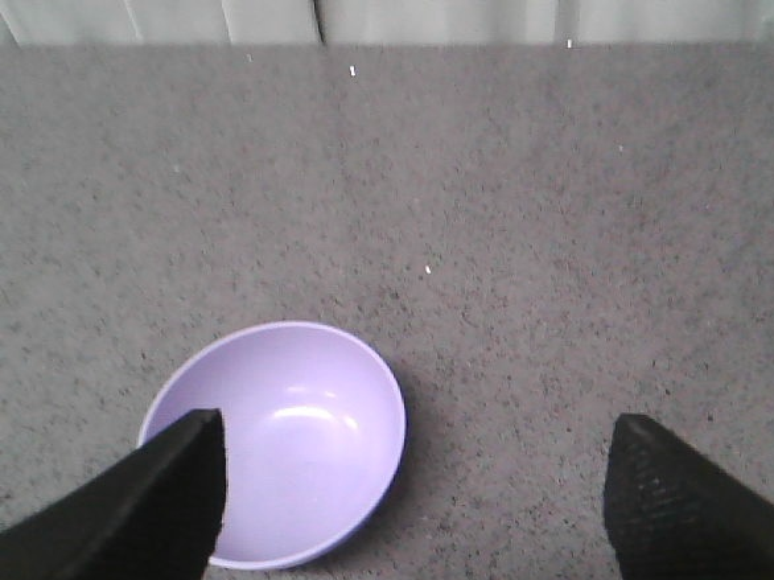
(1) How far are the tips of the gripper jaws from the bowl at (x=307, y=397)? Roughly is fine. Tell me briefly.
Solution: 27 cm from the fingertips.
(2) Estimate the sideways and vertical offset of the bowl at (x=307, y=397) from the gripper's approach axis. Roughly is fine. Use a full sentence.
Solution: Move the gripper 7 cm to the left and 12 cm down.
